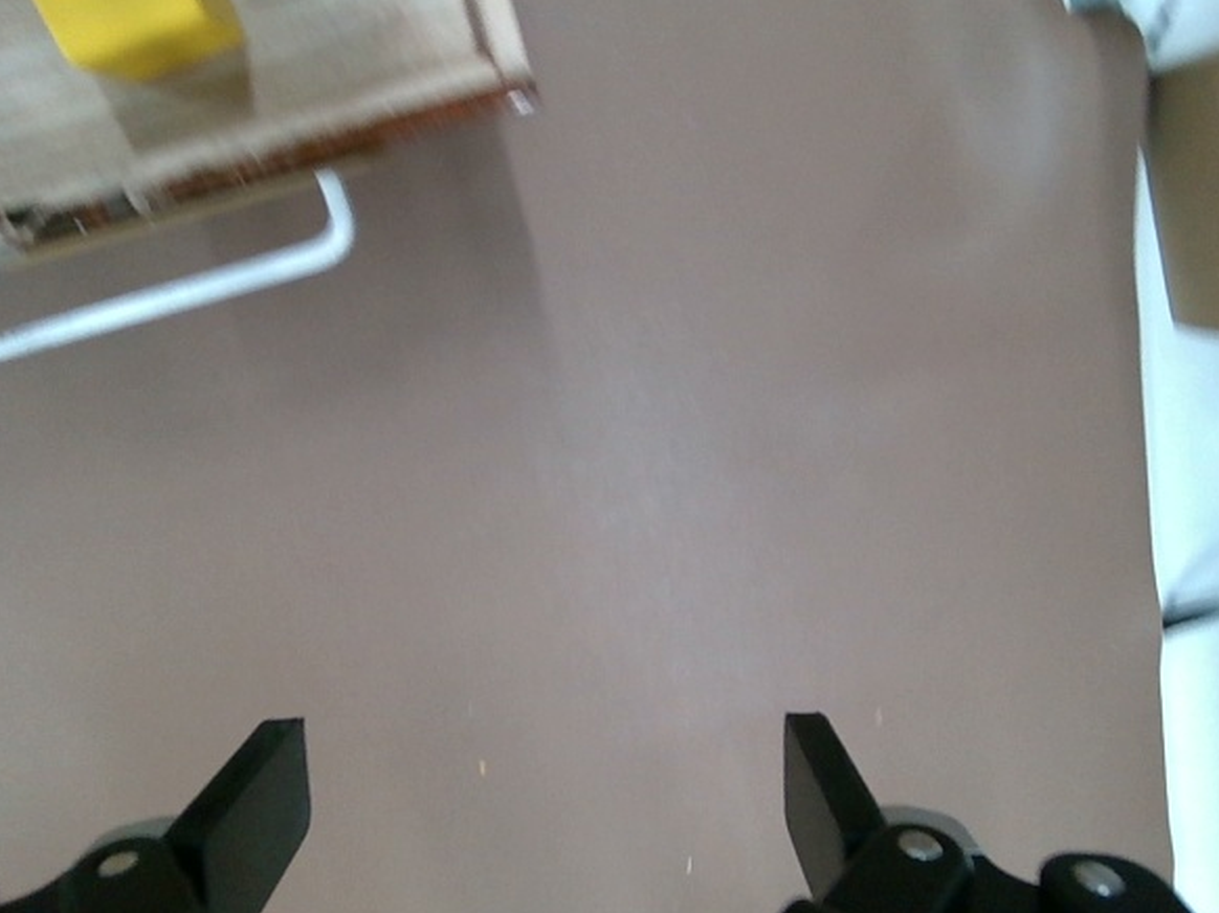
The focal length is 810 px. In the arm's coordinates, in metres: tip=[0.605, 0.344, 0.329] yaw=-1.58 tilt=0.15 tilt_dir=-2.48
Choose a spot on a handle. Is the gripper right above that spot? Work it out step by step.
Handle: at (158, 296)
Going straight down, the gripper lands at: (523, 406)
Error right in the picture ≈ -0.152 m
Error up in the picture ≈ 0.077 m
Picture right, in the arm's axes = (cos(yaw), sin(yaw)) = (cos(-1.58), sin(-1.58)) = (-0.009, -1.000)
Picture up, in the arm's axes = (-sin(yaw), cos(yaw)) = (1.000, -0.009)
Move = error right × picture right + error up × picture up = -0.152 × (-0.009, -1.000) + 0.077 × (1.000, -0.009) = (0.078, 0.151) m
Goal = tip + move = (0.605, 0.344) + (0.078, 0.151) = (0.683, 0.495) m
Distance to move = √(0.078² + 0.151²) = 0.170 m
Lined up (within 0.02 m)? 0.170 ≥ 0.02, so no
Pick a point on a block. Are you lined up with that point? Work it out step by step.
Block: at (124, 1)
Going straight down, the gripper lands at: (523, 406)
Error right in the picture ≈ -0.128 m
Error up in the picture ≈ 0.175 m
Picture right, in the arm's axes = (cos(yaw), sin(yaw)) = (cos(-1.58), sin(-1.58)) = (-0.009, -1.000)
Picture up, in the arm's axes = (-sin(yaw), cos(yaw)) = (1.000, -0.009)
Move = error right × picture right + error up × picture up = -0.128 × (-0.009, -1.000) + 0.175 × (1.000, -0.009) = (0.176, 0.126) m
Goal = tip + move = (0.605, 0.344) + (0.176, 0.126) = (0.781, 0.470) m
Distance to move = √(0.176² + 0.126²) = 0.216 m
Lined up (within 0.02 m)? 0.216 ≥ 0.02, so no
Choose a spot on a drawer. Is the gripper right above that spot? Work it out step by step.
Drawer: at (325, 55)
Going straight down, the gripper lands at: (523, 406)
Error right in the picture ≈ -0.075 m
Error up in the picture ≈ 0.169 m
Picture right, in the arm's axes = (cos(yaw), sin(yaw)) = (cos(-1.58), sin(-1.58)) = (-0.009, -1.000)
Picture up, in the arm's axes = (-sin(yaw), cos(yaw)) = (1.000, -0.009)
Move = error right × picture right + error up × picture up = -0.075 × (-0.009, -1.000) + 0.169 × (1.000, -0.009) = (0.170, 0.073) m
Goal = tip + move = (0.605, 0.344) + (0.170, 0.073) = (0.775, 0.417) m
Distance to move = √(0.170² + 0.073²) = 0.185 m
Lined up (within 0.02 m)? 0.185 ≥ 0.02, so no
